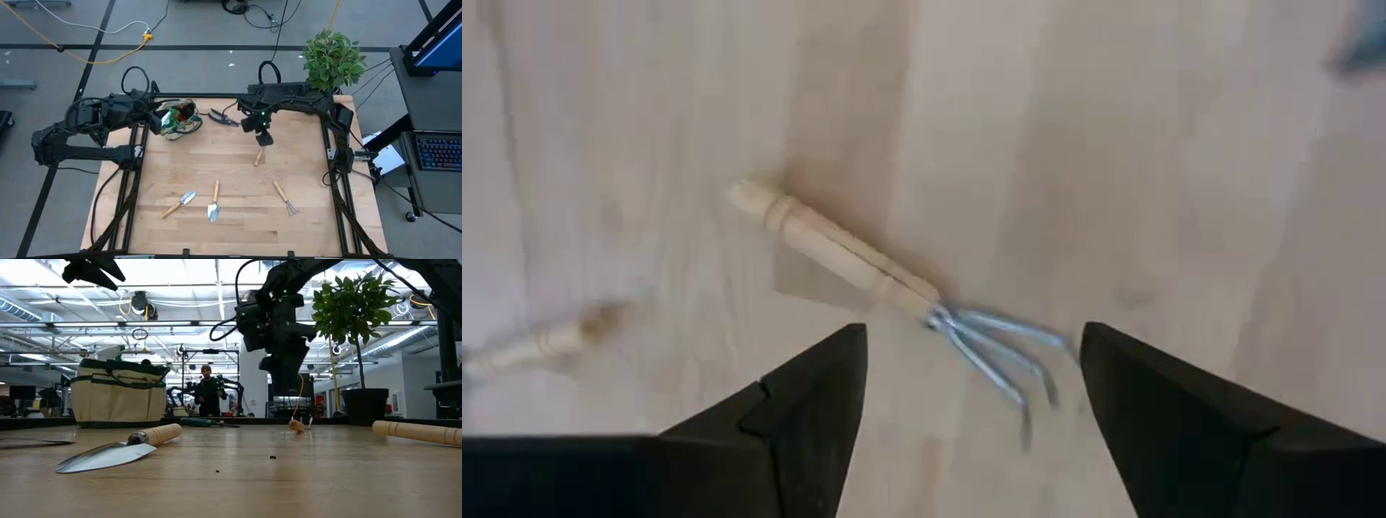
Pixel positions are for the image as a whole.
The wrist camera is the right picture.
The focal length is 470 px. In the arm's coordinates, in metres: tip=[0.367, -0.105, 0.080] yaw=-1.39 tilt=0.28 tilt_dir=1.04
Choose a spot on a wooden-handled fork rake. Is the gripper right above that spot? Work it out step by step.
Wooden-handled fork rake: at (895, 289)
Going straight down, the gripper lands at: (996, 272)
Error right in the picture ≈ -0.041 m
Error up in the picture ≈ -0.007 m
Picture right, in the arm's axes = (cos(yaw), sin(yaw)) = (cos(-1.39), sin(-1.39)) = (0.180, -0.984)
Picture up, in the arm's axes = (-sin(yaw), cos(yaw)) = (0.984, 0.180)
Move = error right * picture right + error up * picture up = -0.041 * (0.180, -0.984) + (-0.007) * (0.984, 0.180) = (-0.014, 0.039) m
New position = tip + move = (0.367, -0.105) + (-0.014, 0.039) = (0.353, -0.066) m
Distance to move = sqrt((-0.014)^2 + 0.039^2) = 0.041 m
Lined up (within 0.02 m)? 0.041 >= 0.02, so no
